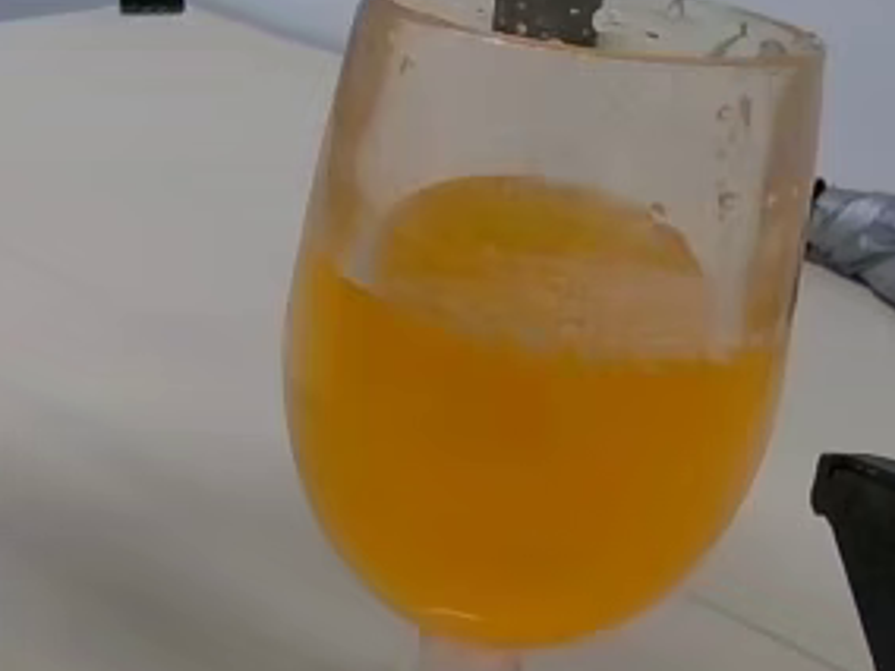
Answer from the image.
The breadth of the drink at (527,439) is about 0.066m.
The drink at (527,439) sits 0.154m from the camera.
